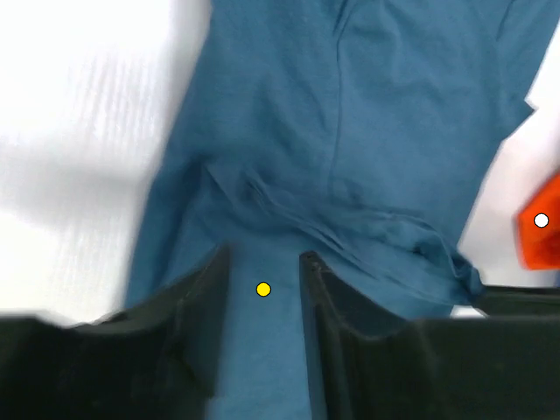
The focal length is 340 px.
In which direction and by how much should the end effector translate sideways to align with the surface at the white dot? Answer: 28.3 centimeters to the right
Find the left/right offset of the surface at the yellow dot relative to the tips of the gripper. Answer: 0.5 centimeters to the left
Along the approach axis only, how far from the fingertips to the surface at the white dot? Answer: 14.6 centimeters
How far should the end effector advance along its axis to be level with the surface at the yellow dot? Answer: 1.9 centimeters
